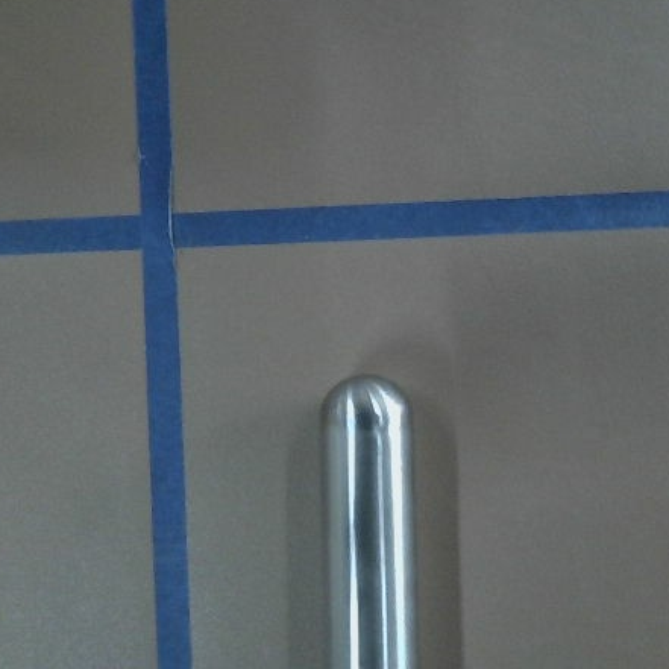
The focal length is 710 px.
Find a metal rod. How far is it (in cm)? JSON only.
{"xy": [366, 427], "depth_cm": 17.9}
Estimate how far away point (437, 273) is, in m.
0.19
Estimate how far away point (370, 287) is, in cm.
19.5
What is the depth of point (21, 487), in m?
0.20
